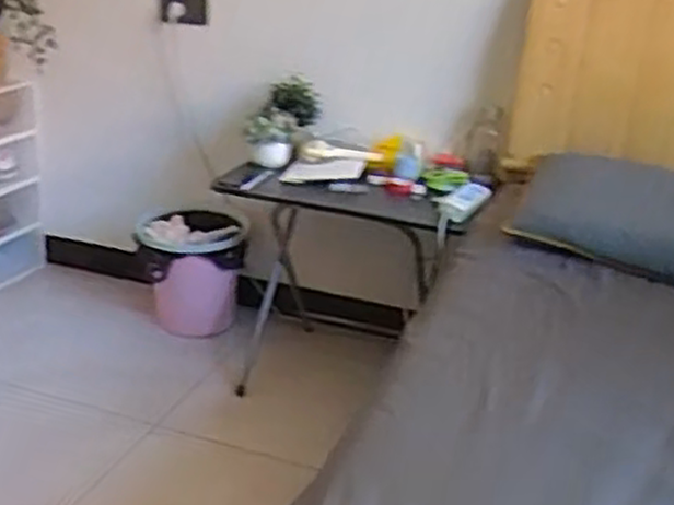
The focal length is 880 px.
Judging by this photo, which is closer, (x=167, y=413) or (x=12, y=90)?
(x=167, y=413)

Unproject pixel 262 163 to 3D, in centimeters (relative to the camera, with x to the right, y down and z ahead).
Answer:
(-15.4, -18.4, 180.3)

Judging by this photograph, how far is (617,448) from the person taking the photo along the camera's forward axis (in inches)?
39.62

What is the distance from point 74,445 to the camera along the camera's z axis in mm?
1737

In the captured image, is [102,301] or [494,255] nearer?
[494,255]

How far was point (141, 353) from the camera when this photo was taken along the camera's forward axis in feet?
6.46

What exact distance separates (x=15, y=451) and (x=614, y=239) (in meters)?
1.18

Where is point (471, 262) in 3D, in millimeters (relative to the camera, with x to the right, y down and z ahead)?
(214, 17, 1402)

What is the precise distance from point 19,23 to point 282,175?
0.78 metres

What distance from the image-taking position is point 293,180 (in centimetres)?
175.4

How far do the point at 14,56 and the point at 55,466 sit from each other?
3.170ft

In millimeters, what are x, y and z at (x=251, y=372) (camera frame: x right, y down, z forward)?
(-182, 254, 1856)

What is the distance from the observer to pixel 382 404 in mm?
1042

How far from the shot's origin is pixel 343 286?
6.568 ft

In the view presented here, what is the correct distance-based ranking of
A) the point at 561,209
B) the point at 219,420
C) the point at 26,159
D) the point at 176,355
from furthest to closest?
1. the point at 26,159
2. the point at 176,355
3. the point at 219,420
4. the point at 561,209

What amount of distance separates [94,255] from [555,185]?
1290 millimetres

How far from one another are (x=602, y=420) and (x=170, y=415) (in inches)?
39.35

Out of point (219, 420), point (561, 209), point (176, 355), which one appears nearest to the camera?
point (561, 209)

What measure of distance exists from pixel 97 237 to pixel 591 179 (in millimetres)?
1312

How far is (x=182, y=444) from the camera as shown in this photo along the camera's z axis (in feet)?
5.71

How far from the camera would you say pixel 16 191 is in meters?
2.19

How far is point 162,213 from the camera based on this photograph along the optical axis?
2.05 meters

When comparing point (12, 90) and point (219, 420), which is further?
point (12, 90)
